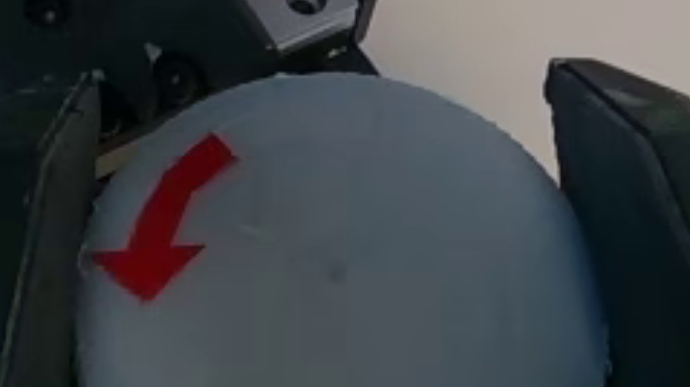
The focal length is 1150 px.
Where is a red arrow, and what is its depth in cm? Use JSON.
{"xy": [148, 264], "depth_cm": 10.4}
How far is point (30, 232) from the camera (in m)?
0.094
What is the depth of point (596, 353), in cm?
10.1
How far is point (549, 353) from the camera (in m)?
0.100
